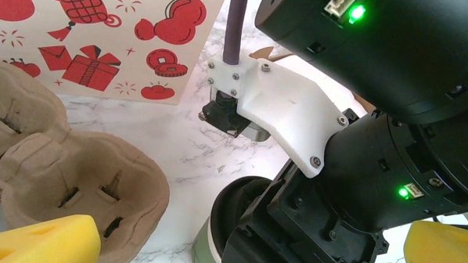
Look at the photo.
In the pointing direction, the distance still to close between the jaws and the brown moulded-pulp cup tray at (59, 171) is 5.2 inches.
Compared with the fingertips, the brown moulded-pulp cup tray sits off to the side by 6.2 inches to the left.
